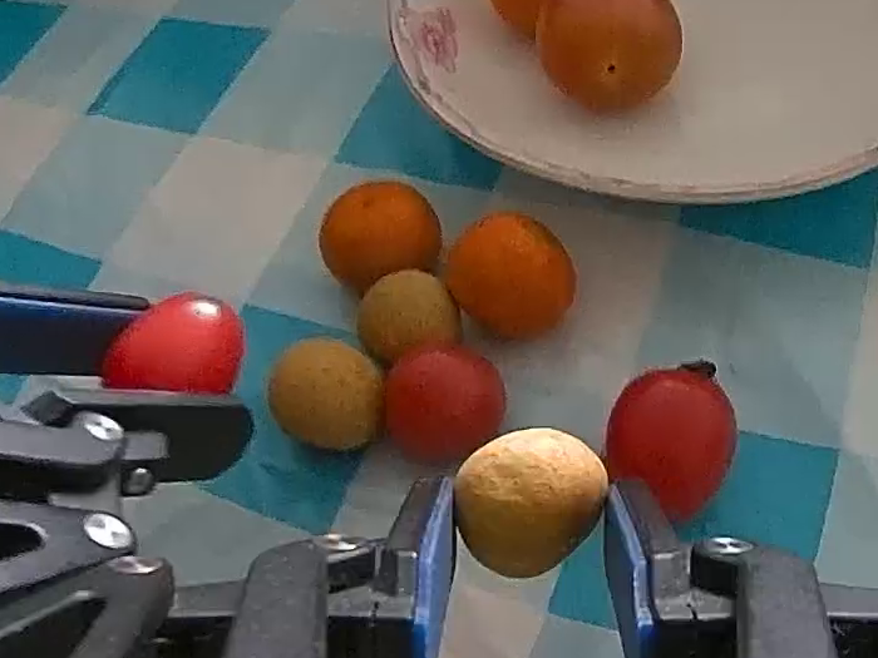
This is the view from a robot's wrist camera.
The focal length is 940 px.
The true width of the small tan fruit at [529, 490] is 1 inch.
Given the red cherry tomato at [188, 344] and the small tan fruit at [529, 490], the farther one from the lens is the red cherry tomato.
